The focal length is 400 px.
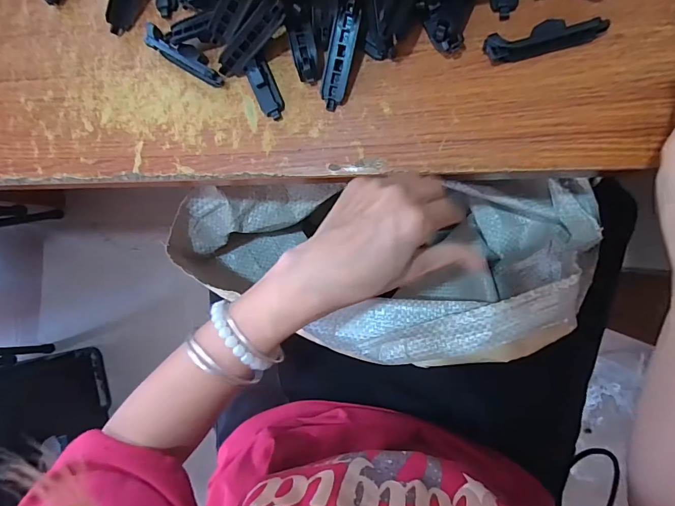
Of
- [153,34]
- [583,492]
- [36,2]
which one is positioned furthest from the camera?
[583,492]

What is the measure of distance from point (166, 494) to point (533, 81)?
14.59 inches

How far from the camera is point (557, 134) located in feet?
0.91

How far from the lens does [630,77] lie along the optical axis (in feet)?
0.88

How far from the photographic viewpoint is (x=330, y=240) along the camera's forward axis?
0.818 feet

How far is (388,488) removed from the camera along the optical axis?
0.814 feet

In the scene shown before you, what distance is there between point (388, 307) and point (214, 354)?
0.17 metres

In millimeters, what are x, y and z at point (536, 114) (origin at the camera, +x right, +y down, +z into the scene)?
(141, -98, 280)

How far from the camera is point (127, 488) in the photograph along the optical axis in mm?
238

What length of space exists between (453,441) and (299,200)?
0.28 metres

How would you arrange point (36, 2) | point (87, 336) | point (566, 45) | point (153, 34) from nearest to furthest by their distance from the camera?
point (566, 45), point (153, 34), point (36, 2), point (87, 336)

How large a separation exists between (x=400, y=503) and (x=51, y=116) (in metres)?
0.40

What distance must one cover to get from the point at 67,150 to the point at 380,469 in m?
0.35

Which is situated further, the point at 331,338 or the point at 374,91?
the point at 331,338

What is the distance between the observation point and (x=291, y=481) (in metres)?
0.24

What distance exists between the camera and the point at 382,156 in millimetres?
297

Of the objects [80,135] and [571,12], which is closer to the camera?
[571,12]

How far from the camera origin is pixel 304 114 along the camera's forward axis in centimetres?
30.7

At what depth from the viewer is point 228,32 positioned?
0.947ft

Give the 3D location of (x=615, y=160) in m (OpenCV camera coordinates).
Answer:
(0.190, -0.063, 0.270)

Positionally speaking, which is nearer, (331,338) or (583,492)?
(331,338)

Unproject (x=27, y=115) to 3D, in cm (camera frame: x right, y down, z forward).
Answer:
(-26.6, -11.9, 34.0)

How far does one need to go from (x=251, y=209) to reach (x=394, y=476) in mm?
287
